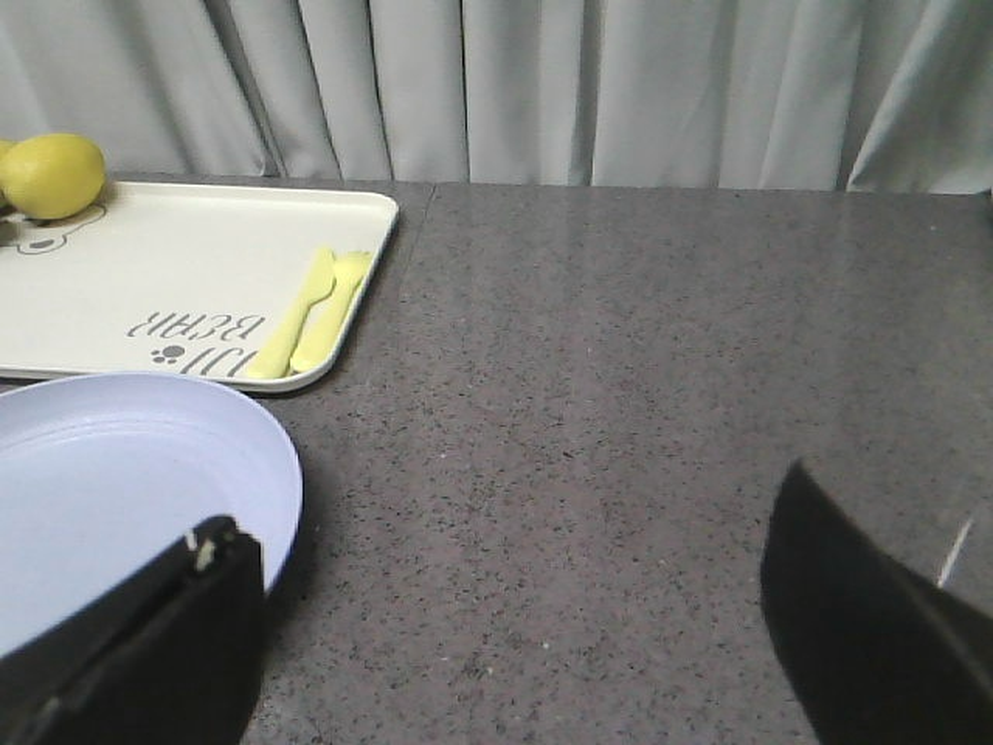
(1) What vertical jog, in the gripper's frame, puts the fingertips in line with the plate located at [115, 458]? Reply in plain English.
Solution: Go 12.3 cm down.
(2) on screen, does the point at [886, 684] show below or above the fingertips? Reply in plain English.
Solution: In the photo, the point at [886, 684] is below the fingertips.
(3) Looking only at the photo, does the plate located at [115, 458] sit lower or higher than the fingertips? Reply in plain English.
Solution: In the photo, the plate located at [115, 458] appears higher than the fingertips.
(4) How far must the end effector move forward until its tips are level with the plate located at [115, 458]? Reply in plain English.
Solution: Close to 26.2 cm.
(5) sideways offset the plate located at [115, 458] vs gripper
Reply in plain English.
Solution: For the plate located at [115, 458]: 20.3 cm left.
